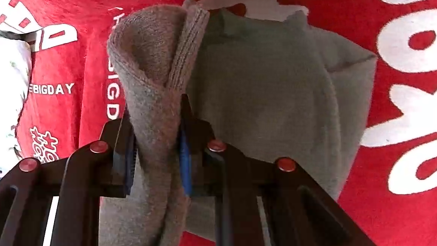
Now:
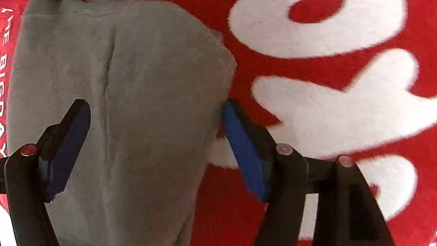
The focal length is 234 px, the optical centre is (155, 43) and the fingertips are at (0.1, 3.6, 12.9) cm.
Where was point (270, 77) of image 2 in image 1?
[399, 84]
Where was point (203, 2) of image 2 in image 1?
[357, 29]
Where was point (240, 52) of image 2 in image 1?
[383, 67]
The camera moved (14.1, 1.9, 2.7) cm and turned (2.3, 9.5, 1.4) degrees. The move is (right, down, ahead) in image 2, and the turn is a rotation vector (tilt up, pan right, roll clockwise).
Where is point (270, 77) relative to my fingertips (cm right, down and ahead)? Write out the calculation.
In image 1: (399, 84)
Lens distortion: too large to triangulate
Depth ~ 13.8 cm
Right of the camera ~ 7.5 cm
Down from the camera ~ 2.2 cm
From the fingertips = (right, down, depth) - fingertips = (7.5, 2.2, 13.8) - (0.1, 3.6, 12.9) = (7.4, -1.4, 0.9) cm
Between the fingers? no
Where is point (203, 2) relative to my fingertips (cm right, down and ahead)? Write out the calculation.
In image 1: (357, 29)
Lens distortion: too large to triangulate
Depth ~ 17.6 cm
Right of the camera = (x - centre x) * depth / focal length = (203 - 155) * 17.6 / 234 = 3.6 cm
Down from the camera = (y - centre y) * depth / focal length = (2 - 43) * 17.6 / 234 = -3.1 cm
From the fingertips = (right, down, depth) - fingertips = (3.6, -3.1, 17.6) - (0.1, 3.6, 12.9) = (3.5, -6.7, 4.7) cm
Between the fingers? no
